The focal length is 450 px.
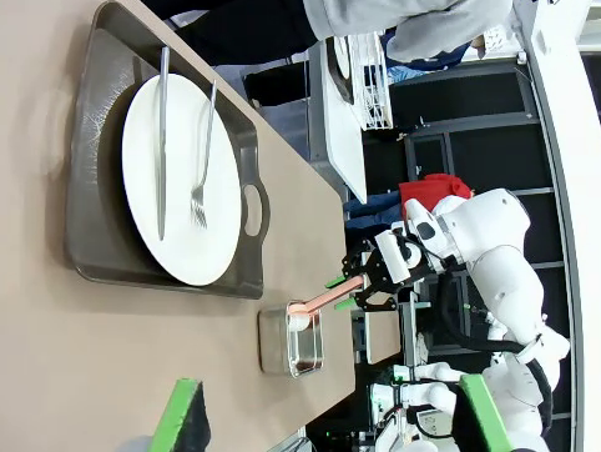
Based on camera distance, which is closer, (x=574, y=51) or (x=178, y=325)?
(x=178, y=325)

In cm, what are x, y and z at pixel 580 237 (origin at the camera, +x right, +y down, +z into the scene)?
(262.0, 6.9, 369.8)

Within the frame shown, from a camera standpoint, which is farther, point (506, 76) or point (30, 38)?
point (506, 76)

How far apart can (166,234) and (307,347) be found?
44.3 cm

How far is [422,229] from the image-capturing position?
0.669 m

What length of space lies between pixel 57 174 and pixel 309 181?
76.1 centimetres

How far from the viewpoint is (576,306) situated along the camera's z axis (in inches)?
146.12

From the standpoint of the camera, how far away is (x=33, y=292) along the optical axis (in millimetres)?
320

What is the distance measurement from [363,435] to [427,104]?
3.782m

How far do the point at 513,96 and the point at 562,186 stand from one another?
1.134 meters

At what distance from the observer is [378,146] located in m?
4.850

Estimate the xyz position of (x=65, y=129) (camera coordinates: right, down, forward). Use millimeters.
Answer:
(-216, -92, 374)

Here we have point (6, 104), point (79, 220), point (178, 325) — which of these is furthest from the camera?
point (178, 325)

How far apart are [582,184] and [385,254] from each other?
13.311 ft

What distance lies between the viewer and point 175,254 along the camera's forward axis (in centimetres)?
49.7

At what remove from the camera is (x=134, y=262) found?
0.446 meters

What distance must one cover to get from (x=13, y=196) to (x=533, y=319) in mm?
702

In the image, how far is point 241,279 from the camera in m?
0.659

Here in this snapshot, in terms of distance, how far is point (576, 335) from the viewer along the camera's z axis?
3.670 metres

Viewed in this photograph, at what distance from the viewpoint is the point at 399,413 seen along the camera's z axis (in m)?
2.446

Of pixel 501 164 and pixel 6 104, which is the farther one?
pixel 501 164

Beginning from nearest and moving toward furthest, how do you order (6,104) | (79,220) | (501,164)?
(6,104) → (79,220) → (501,164)

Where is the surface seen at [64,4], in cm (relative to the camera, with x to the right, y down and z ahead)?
(-23.4, -22.1, 36.9)
